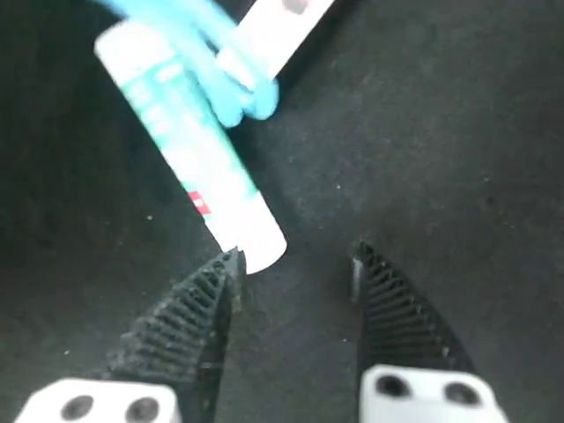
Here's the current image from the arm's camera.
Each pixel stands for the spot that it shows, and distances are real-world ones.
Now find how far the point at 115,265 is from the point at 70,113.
2.2 inches
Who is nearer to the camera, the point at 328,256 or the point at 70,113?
The point at 70,113
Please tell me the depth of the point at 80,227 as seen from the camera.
5.6 inches
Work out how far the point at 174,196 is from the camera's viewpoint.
5.6 inches
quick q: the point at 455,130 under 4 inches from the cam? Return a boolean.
False
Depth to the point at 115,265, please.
5.9 inches
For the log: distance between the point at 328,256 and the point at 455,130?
2.5 inches
